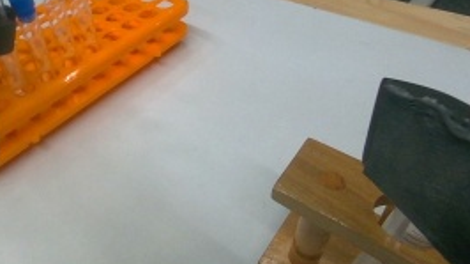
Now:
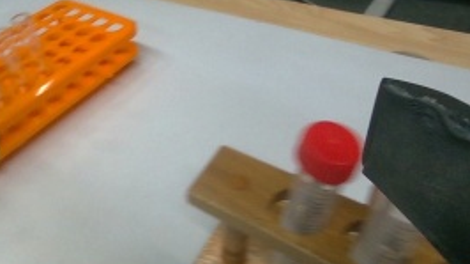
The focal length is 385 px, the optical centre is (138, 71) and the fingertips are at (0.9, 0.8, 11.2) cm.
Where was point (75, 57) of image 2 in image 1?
[123, 33]
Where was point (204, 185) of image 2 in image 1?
[292, 180]
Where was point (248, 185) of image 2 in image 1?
[344, 184]
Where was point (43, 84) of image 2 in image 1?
[90, 59]
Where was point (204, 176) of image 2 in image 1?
[291, 170]
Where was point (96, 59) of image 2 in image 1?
[145, 36]
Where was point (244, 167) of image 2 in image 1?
[337, 164]
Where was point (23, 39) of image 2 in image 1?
[72, 10]
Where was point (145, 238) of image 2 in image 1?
[201, 230]
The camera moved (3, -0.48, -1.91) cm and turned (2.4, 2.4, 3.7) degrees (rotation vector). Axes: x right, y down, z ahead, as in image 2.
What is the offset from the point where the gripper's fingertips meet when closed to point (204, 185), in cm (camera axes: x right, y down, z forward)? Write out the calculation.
In image 1: (292, 180)
Lens distortion: small
With the camera's turn undone = (292, 180) rotated by (-2.4, -2.4, -3.7) degrees = (282, 186)
Parallax in x = 282 - 204 = 78 px
Pixels from centre = 282 - 138 = 144 px
Depth = (focal length * move right - pixels from centre * move ahead) / parallax = (385 * 3 - 144 * (-1.91)) / 78 = (1155 - (-275.04)) / 78 = 1430.04 / 78 = 18.3 cm
Right of the camera = (x - centre x) * depth / focal length = (204 - 138) * 18.3 / 385 = 3.1 cm
Down from the camera = (y - centre y) * depth / focal length = (185 - 71) * 18.3 / 385 = 5.4 cm
Offset = (right, down, depth) - fingertips = (3.1, 5.4, 18.3) - (0.9, 0.8, 11.2) = (2.2, 4.6, 7.1) cm
Would the fingertips close on that exact spot? no
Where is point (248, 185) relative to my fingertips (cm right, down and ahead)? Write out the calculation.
In image 1: (344, 184)
Lens distortion: small
With the camera's turn undone = (344, 184) rotated by (-2.4, -2.4, -3.7) degrees = (333, 186)
Parallax in x = 333 - 248 = 85 px
Pixels from centre = 333 - 138 = 195 px
Depth = (focal length * move right - pixels from centre * move ahead) / parallax = (385 * 3 - 195 * (-1.91)) / 85 = (1155 - (-372.45)) / 85 = 1527.45 / 85 = 18.0 cm
Right of the camera = (x - centre x) * depth / focal length = (248 - 138) * 18.0 / 385 = 5.1 cm
Down from the camera = (y - centre y) * depth / focal length = (185 - 71) * 18.0 / 385 = 5.3 cm
Offset = (right, down, depth) - fingertips = (5.1, 5.3, 18.0) - (0.9, 0.8, 11.2) = (4.2, 4.5, 6.8) cm
Would the fingertips close on that exact spot? no
